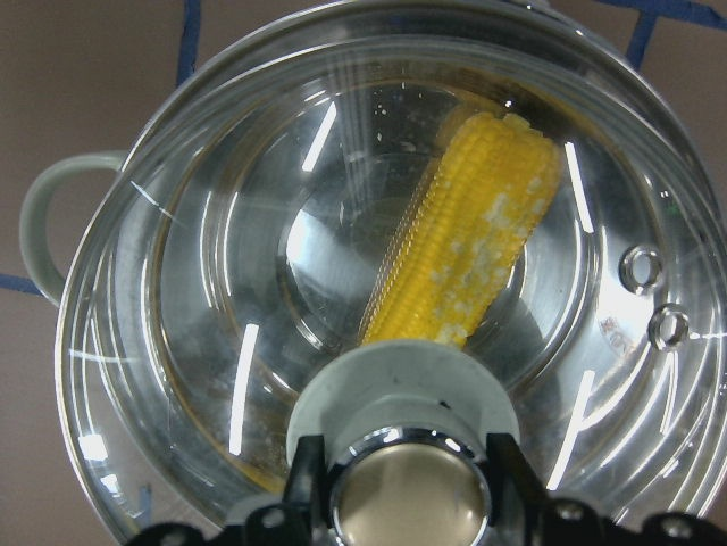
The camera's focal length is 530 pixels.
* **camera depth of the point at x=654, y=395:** 21.8 centimetres
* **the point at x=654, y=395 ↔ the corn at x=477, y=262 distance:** 9.1 centimetres
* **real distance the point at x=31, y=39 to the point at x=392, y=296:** 25.1 centimetres
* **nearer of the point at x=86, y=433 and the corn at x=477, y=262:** the point at x=86, y=433
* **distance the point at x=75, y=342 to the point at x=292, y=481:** 11.1 centimetres
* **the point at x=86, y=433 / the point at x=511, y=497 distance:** 15.4 centimetres
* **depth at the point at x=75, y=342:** 18.9 centimetres
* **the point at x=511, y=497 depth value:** 12.7 centimetres
